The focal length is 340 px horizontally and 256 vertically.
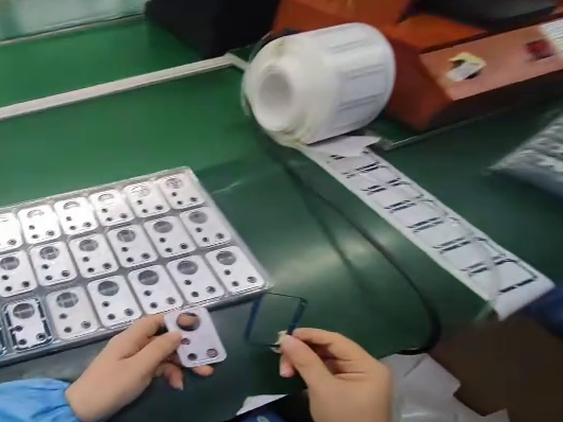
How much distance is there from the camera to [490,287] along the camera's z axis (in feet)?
1.519

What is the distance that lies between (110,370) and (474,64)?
1.980ft

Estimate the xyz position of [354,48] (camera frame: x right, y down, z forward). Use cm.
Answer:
(6.3, -22.7, 48.0)

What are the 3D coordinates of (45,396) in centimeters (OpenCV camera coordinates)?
(-16.0, 17.8, 18.0)

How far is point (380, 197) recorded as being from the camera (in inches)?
20.64

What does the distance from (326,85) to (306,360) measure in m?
0.392

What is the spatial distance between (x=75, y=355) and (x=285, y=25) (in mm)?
712

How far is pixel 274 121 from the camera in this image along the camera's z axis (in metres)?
0.543

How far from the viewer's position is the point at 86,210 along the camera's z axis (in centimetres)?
35.5

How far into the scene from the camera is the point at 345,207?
498mm

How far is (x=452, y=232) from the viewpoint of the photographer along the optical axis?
51.5 cm

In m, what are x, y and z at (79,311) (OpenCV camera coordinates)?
(-0.183, 0.125, 0.272)

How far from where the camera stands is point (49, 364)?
0.248 m

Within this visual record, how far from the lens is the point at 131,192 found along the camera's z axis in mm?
392

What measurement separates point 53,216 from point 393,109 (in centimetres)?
48.1

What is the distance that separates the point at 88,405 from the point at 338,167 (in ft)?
1.568

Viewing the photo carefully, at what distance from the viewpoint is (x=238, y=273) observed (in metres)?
0.356
